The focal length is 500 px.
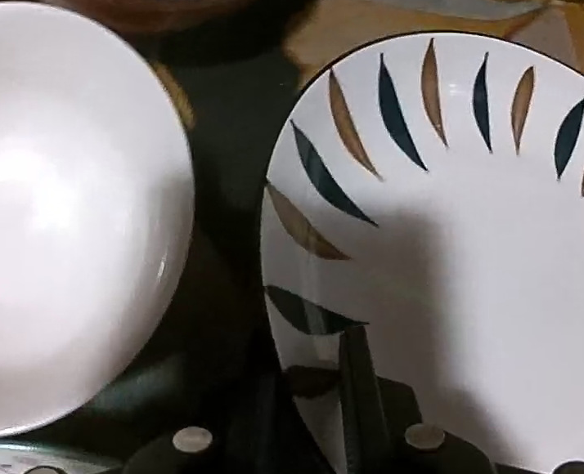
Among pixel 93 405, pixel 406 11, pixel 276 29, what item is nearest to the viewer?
pixel 93 405

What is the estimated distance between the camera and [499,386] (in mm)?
149

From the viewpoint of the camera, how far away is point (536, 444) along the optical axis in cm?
14.3

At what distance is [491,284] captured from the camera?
0.534 feet

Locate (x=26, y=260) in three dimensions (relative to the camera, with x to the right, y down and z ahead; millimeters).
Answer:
(-74, 7, 127)

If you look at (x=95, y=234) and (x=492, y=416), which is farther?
(x=492, y=416)

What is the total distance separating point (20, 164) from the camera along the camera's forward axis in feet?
0.423

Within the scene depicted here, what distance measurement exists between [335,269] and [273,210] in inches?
1.18

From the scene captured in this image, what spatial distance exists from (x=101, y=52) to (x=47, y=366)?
7.9 cm

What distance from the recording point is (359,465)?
74mm

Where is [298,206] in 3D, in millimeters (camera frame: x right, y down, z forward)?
(2, -8, 138)

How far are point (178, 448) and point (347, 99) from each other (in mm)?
116

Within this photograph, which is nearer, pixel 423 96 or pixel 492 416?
pixel 492 416

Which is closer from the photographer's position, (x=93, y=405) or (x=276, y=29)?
(x=93, y=405)

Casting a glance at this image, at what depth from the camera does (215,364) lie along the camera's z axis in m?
0.148

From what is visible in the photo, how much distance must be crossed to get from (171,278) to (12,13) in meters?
0.085

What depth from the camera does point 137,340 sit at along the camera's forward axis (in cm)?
9.9

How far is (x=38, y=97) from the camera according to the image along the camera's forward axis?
122mm

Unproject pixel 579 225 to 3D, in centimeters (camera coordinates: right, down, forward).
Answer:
(11.5, -0.4, 17.9)

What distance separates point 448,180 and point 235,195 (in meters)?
0.075

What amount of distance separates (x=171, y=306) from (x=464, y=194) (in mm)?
107

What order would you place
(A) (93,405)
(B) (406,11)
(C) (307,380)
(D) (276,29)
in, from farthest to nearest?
(B) (406,11), (D) (276,29), (A) (93,405), (C) (307,380)

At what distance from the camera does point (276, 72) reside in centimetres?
18.2
